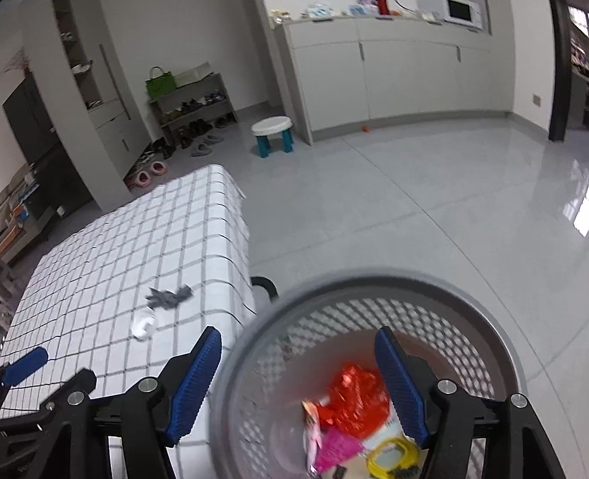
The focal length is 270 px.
what depth is pixel (95, 226) at
564 mm.
Which is closest to the camera between pixel (260, 257) and pixel (309, 138)?
Pixel (260, 257).
From the camera's point of view, is pixel (174, 187) or pixel (262, 82) farther away?
Pixel (262, 82).
How much more distant than pixel (94, 232) is pixel (188, 98)?
1936 mm.
Any idea how far pixel (309, 138) is from pixel (174, 187)?
1250 mm.
